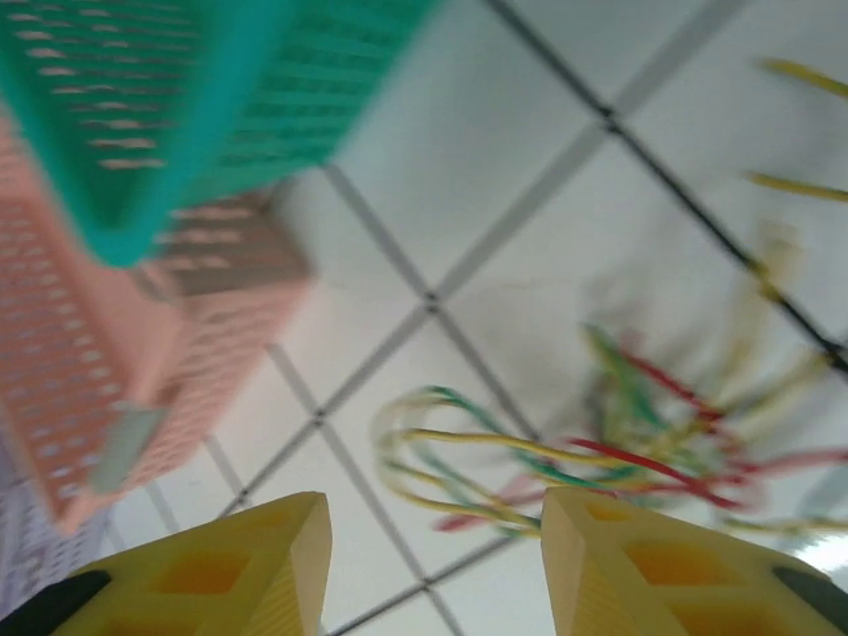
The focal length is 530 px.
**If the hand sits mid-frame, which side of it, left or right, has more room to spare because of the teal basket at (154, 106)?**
right

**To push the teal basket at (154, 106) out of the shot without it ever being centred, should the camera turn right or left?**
right

